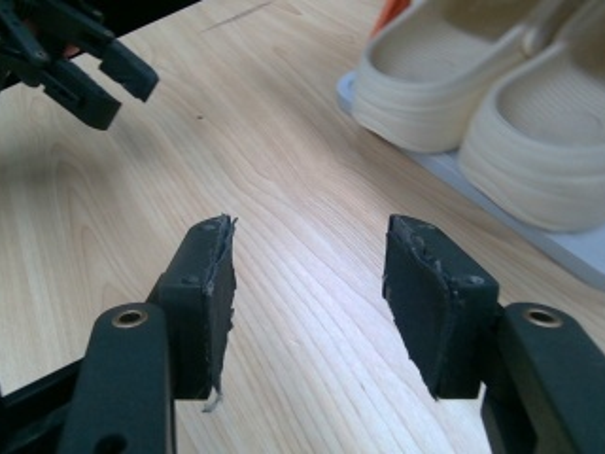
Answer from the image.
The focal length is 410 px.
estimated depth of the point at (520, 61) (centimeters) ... 24.2
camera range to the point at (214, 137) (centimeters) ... 33.0
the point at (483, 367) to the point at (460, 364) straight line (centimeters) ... 0.4
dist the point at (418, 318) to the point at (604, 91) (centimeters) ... 23.4
